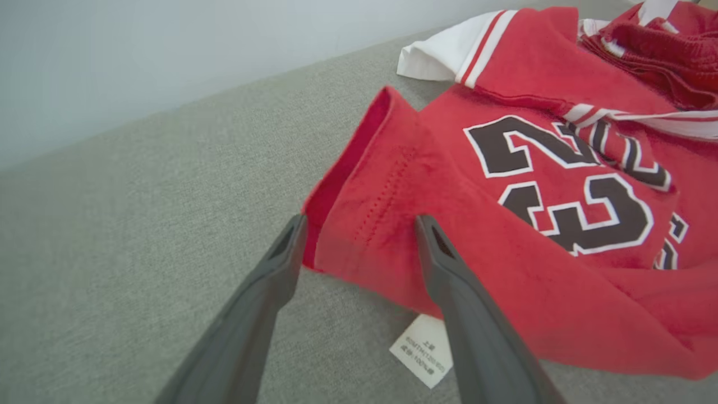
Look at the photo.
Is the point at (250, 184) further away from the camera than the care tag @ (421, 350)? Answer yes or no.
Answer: yes
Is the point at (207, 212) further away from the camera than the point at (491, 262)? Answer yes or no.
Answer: yes
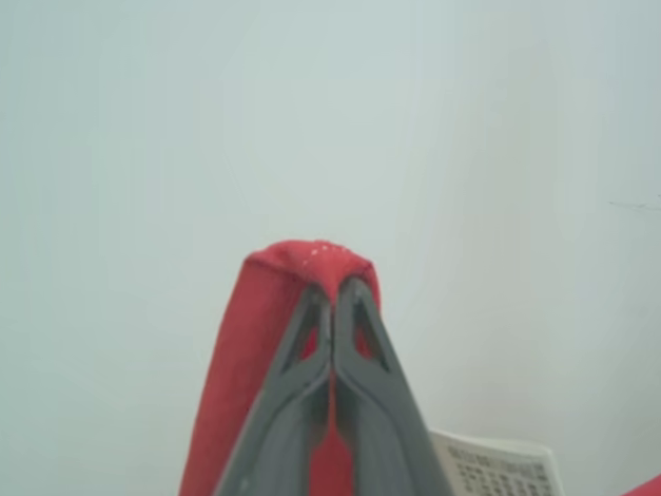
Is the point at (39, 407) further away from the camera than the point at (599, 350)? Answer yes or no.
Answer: no
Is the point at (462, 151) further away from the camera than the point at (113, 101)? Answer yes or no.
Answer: yes
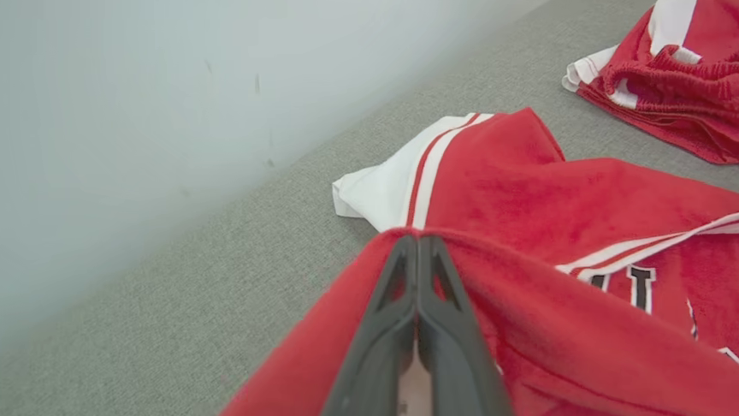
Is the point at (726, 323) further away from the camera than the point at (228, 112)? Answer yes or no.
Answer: no
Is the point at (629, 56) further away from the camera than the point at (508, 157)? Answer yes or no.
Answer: yes
